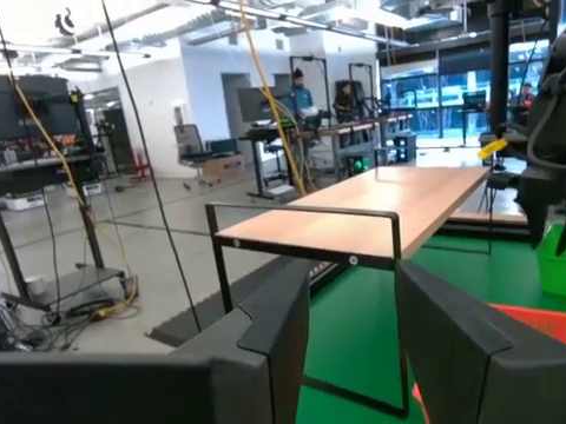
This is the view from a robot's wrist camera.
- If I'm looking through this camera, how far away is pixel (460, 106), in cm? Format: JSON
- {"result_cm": 424.8}
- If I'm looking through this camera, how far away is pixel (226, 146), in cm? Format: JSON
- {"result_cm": 547.6}
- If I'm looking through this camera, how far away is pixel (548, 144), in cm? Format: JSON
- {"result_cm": 38.9}
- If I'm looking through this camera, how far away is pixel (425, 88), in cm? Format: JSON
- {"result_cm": 445.5}
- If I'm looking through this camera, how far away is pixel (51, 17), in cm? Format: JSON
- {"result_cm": 478.3}
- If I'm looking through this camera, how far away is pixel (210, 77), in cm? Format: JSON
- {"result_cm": 546.9}
